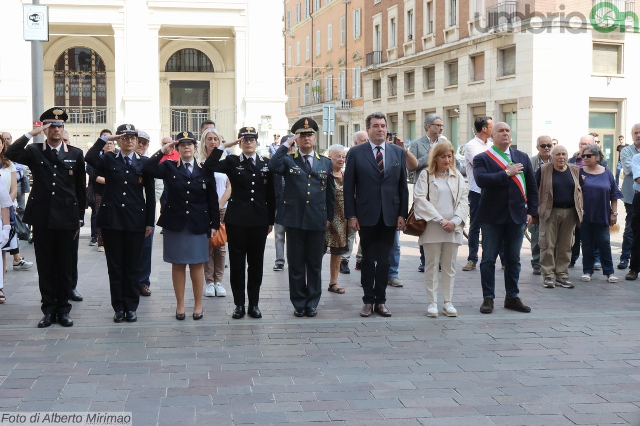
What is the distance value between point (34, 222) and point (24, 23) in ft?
20.6

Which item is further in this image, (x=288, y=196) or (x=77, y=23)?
(x=77, y=23)

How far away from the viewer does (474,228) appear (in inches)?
418

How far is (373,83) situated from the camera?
50.9 meters

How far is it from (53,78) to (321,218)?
84.2 ft

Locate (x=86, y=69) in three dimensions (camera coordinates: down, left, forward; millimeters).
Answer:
(-5747, 9329, 30953)

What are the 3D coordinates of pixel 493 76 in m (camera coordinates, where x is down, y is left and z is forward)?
(-6.24, -7.92, 35.44)

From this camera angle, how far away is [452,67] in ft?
131

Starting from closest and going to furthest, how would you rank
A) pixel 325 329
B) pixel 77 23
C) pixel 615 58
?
1. pixel 325 329
2. pixel 77 23
3. pixel 615 58

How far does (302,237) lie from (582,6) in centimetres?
2874

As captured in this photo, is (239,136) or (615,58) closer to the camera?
(239,136)

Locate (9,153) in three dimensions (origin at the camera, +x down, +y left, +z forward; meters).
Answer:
(-0.56, 2.91, 7.26)

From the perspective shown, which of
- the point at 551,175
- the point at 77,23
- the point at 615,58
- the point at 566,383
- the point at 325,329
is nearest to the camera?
the point at 566,383

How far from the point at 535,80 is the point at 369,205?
87.1ft

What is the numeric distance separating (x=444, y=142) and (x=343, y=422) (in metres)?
4.05

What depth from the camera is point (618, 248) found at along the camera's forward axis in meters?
12.8

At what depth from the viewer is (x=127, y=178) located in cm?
750

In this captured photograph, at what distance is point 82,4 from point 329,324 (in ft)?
77.9

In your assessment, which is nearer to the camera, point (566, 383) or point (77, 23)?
point (566, 383)

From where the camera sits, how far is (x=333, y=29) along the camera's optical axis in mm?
60031

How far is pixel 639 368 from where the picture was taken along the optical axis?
5.90 m

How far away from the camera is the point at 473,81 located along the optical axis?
3722 cm

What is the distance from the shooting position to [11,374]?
5.62m
